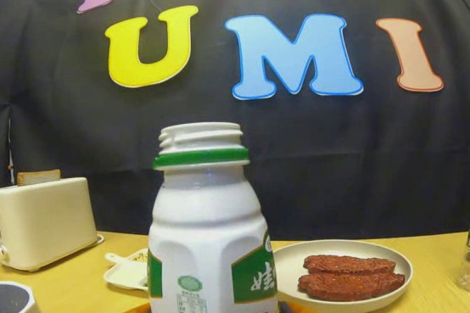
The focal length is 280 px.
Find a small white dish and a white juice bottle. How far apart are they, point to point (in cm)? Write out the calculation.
Small white dish: at (126, 275), depth ≈ 36.6 cm
White juice bottle: at (209, 245), depth ≈ 9.5 cm
Gap across the image ≈ 16.8 cm
Depth gap = 36.6 - 9.5 = 27.1 cm
Straight-line distance = √(gap across the image² + depth gap²) = √(16.8² + 27.1²) = 31.9 cm
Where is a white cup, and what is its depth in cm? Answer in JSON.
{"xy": [2, 307], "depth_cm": 14.5}
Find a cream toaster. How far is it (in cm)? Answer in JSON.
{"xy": [40, 215], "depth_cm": 41.4}
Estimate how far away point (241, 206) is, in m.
0.101
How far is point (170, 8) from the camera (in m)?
0.602
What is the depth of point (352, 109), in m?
0.571
